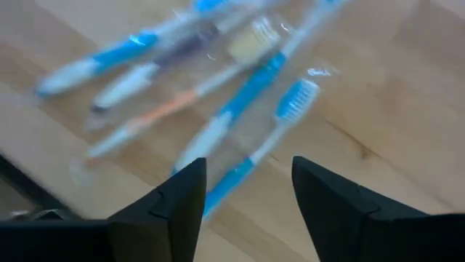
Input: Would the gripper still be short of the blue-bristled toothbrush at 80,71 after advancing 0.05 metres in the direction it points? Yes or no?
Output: Yes
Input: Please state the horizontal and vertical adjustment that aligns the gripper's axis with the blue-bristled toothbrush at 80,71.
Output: Shift 0.134 metres to the left and 0.032 metres up.
